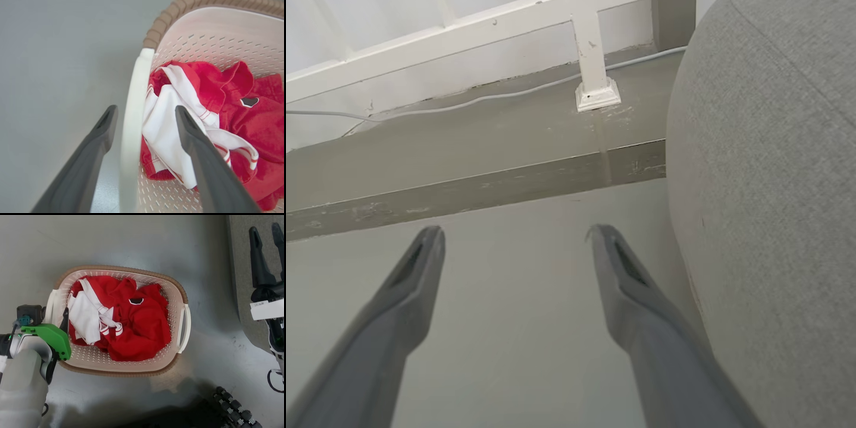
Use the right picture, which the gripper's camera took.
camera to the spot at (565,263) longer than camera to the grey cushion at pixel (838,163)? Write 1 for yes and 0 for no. 1
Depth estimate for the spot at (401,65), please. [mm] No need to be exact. 565mm.
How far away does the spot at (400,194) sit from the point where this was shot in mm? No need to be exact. 597mm.
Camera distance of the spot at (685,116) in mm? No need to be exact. 293mm.
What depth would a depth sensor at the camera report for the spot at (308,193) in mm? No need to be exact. 644mm.
